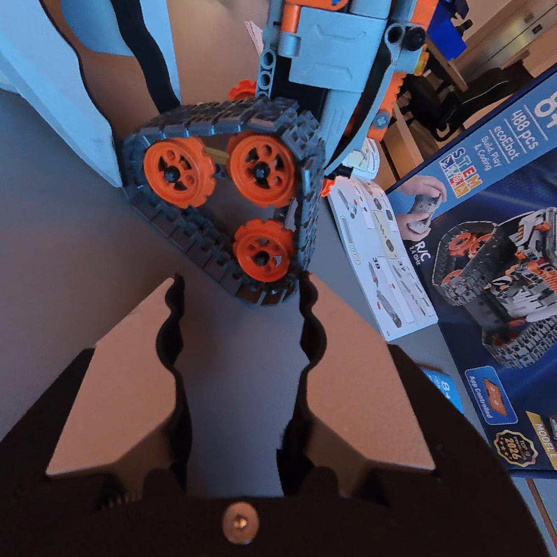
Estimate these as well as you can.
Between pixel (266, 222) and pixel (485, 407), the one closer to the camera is pixel (266, 222).
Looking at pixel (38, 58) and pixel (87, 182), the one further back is pixel (87, 182).
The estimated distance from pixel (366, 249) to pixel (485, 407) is 19.1 centimeters.
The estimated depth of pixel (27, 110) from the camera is 14.6 centimeters.
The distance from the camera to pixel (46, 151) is 14.2 centimeters.
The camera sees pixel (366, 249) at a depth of 31.4 centimeters.
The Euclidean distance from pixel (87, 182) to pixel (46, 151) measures 2.1 centimeters.
